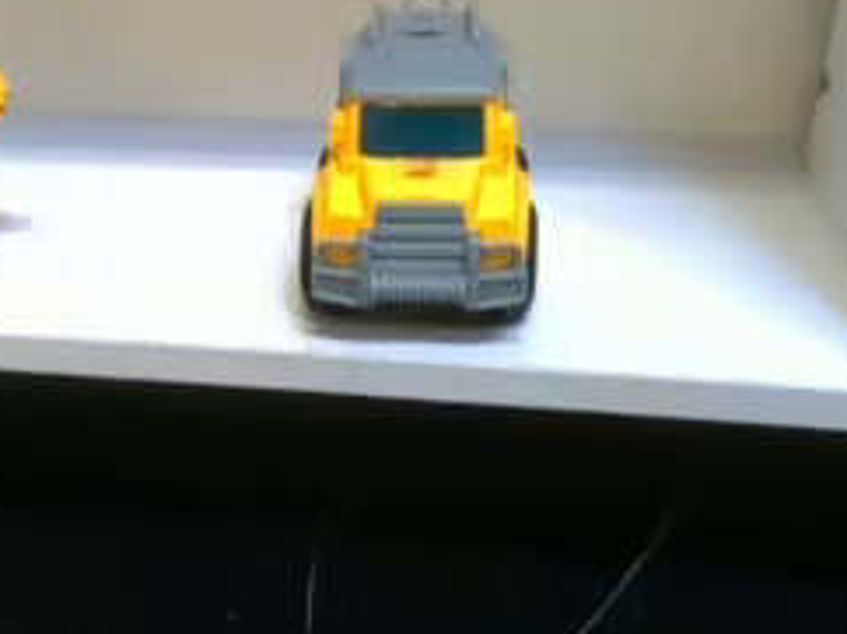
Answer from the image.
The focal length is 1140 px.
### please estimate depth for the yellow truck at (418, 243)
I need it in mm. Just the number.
279

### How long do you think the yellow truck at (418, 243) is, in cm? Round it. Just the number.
8

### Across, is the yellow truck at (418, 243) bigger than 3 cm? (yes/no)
Yes

